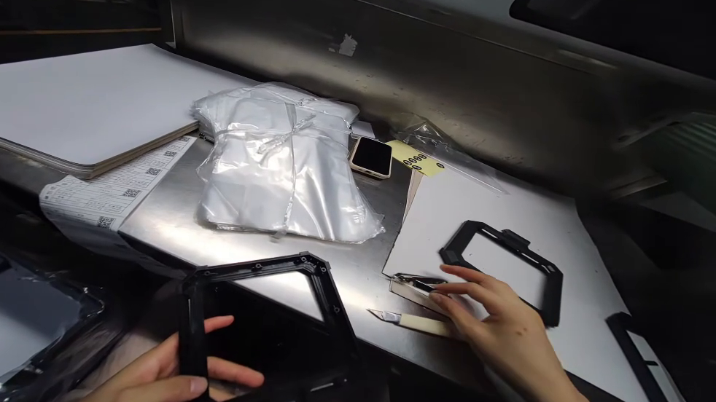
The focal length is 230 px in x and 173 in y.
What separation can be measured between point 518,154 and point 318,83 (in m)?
0.50

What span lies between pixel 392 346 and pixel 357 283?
72 mm

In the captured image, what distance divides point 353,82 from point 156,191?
1.683ft

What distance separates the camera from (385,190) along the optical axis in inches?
16.39

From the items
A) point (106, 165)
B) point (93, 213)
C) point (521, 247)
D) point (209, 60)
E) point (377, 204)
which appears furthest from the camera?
point (209, 60)

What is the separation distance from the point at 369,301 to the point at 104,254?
13.35 inches

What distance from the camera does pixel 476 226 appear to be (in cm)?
41.2

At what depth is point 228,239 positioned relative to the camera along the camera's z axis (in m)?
0.22

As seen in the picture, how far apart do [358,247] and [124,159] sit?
318 mm

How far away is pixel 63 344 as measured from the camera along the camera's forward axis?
15.6 cm

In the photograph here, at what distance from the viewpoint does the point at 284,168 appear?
12.05 inches

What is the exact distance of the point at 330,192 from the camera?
0.32m

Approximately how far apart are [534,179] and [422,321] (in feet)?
1.88

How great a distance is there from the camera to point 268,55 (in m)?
0.49

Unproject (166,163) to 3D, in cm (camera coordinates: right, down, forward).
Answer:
(-24.9, -6.8, 24.6)

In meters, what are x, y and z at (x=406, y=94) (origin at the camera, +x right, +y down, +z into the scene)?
(0.095, -0.304, 0.555)

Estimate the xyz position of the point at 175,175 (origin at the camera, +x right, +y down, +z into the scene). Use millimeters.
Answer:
(-230, -45, 242)

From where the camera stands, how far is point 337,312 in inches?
8.44

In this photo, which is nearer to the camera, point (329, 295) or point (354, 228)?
point (329, 295)

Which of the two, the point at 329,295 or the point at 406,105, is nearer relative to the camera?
the point at 329,295

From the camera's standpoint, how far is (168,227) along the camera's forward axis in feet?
0.63

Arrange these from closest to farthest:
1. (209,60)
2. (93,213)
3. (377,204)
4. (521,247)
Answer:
(93,213) < (377,204) < (521,247) < (209,60)
